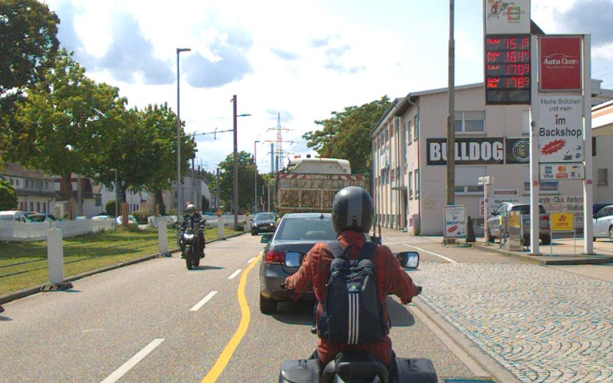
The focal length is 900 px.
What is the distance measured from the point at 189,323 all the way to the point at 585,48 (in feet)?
56.2

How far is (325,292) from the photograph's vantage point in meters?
4.81

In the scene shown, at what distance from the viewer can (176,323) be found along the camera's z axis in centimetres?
1231

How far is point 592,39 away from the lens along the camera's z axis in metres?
25.7

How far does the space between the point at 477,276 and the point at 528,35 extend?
875 centimetres

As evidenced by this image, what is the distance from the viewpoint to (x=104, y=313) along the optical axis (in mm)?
13928

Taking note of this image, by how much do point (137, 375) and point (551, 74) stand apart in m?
19.6

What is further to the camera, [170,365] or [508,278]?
[508,278]

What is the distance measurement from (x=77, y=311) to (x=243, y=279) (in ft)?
18.9

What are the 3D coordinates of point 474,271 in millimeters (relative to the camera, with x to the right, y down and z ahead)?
(4012, 1820, 21334)

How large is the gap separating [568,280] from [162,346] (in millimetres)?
9936

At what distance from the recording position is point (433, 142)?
163 feet

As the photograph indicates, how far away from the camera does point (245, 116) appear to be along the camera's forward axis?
230ft

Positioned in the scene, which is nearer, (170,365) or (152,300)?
(170,365)

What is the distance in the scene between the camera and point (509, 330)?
11122 millimetres

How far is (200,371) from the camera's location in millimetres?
8665

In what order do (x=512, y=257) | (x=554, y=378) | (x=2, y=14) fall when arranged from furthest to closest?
(x=2, y=14) > (x=512, y=257) > (x=554, y=378)

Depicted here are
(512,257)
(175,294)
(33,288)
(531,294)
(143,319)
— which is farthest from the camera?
(512,257)

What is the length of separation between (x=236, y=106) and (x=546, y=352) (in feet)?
203

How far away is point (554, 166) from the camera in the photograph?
2543 centimetres

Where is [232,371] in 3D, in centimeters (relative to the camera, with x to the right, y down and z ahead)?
(-72, 166, 871)

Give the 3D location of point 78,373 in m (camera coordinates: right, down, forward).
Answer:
(-2.19, 1.67, 8.68)

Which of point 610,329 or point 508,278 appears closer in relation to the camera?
point 610,329
